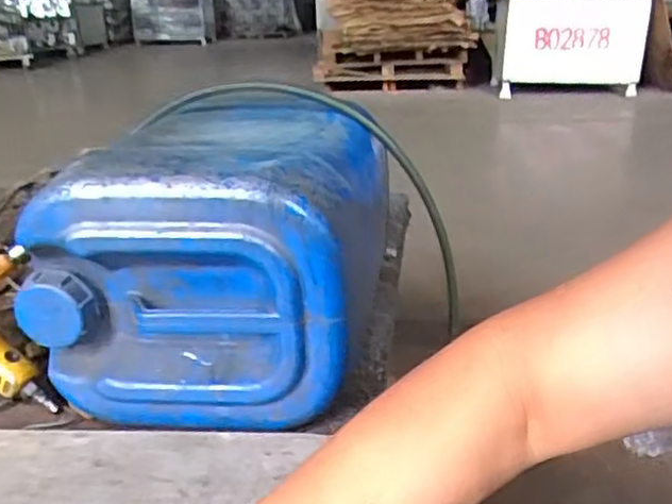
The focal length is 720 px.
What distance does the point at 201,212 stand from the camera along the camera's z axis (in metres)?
0.566

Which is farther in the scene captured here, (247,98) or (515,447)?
(247,98)

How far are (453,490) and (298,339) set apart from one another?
0.890ft

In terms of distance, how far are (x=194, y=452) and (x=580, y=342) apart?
1.237 feet

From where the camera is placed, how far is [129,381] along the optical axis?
0.621m

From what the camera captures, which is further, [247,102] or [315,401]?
[247,102]

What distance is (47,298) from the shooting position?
0.609 metres

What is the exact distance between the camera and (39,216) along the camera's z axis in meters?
0.581

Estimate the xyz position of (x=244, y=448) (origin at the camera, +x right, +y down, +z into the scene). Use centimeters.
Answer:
(-7.7, 16.5, 59.4)

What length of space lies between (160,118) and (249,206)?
32.0 cm

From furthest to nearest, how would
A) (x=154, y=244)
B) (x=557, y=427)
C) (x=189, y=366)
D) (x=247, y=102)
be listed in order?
(x=247, y=102)
(x=189, y=366)
(x=154, y=244)
(x=557, y=427)

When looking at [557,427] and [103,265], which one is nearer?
[557,427]

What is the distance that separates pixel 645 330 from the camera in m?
0.286

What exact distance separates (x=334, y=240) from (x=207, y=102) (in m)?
0.359

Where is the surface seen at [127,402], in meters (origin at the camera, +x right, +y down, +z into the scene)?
(-0.185, 0.134, 0.632)

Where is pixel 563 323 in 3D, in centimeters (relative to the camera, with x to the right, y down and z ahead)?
(10.3, 3.3, 32.6)

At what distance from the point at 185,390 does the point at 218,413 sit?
0.035 m

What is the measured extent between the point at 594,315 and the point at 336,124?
0.527 m

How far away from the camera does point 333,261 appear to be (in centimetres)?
57.8

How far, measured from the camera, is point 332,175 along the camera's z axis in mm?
622

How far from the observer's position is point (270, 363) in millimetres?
602

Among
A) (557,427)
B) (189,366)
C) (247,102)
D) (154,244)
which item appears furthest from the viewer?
(247,102)

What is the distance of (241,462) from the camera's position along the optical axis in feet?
1.879
